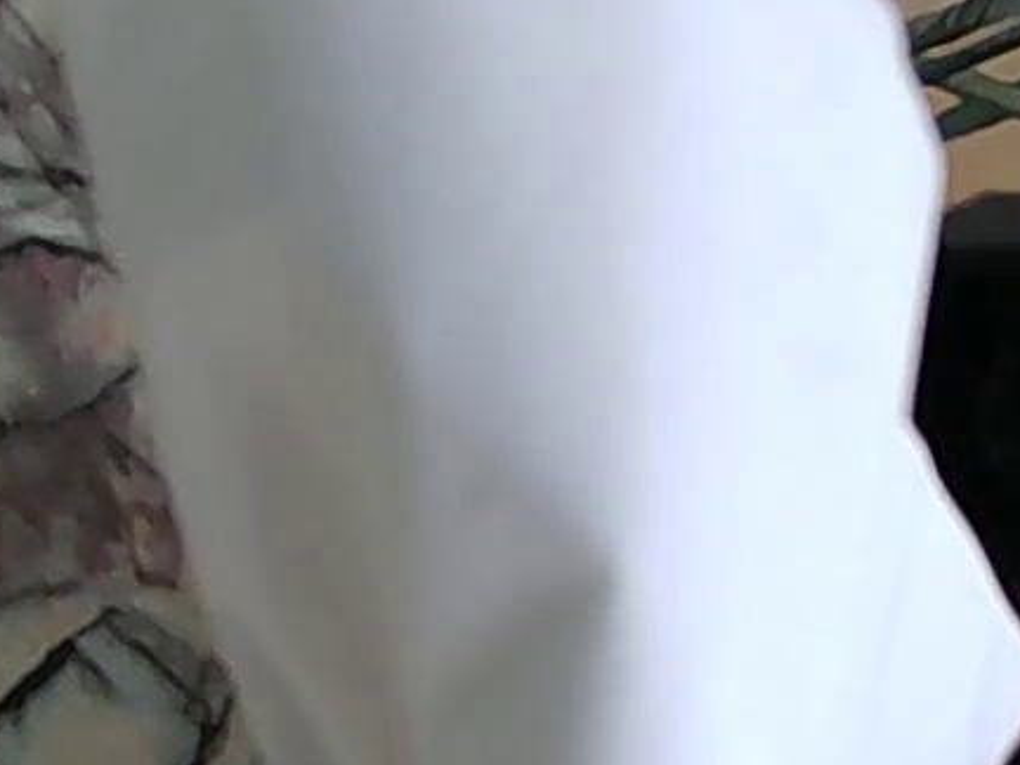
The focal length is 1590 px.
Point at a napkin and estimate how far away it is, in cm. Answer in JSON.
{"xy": [513, 149], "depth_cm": 6.5}
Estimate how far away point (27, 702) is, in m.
0.260
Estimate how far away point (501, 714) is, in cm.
6.9
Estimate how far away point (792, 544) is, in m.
0.070
